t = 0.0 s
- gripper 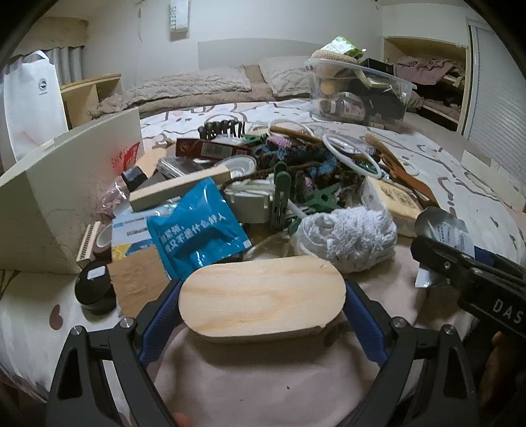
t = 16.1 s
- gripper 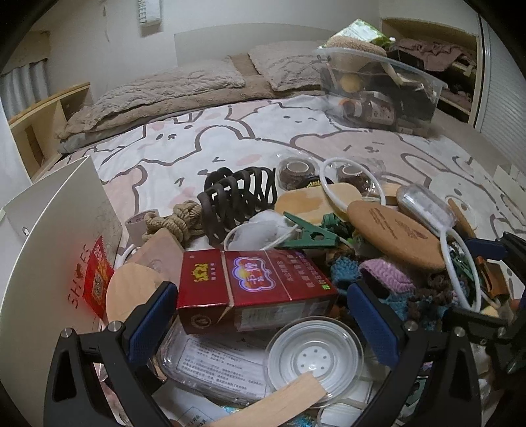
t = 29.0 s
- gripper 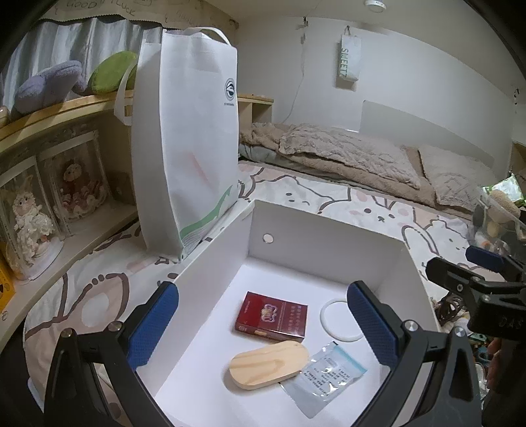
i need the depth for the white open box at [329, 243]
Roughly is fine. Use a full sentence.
The photo places the white open box at [329, 243] at a depth of 12 inches.
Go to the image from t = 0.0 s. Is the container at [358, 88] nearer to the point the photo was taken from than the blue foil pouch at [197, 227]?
No.
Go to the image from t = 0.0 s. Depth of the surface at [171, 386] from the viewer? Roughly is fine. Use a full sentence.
The surface at [171, 386] has a depth from the camera of 3 inches.
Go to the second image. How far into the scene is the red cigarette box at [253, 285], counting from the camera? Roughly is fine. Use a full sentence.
Measured from the camera, the red cigarette box at [253, 285] is 4 inches away.
